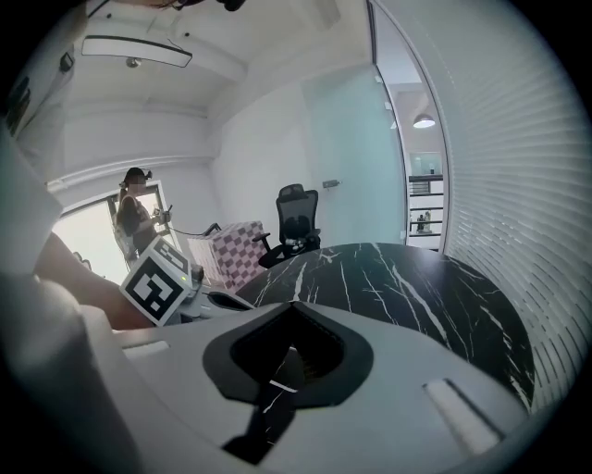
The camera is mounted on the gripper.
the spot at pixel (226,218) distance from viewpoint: 9 feet
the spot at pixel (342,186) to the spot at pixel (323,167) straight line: 1 foot
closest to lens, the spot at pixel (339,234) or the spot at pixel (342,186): the spot at pixel (342,186)
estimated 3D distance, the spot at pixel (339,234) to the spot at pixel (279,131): 5 feet
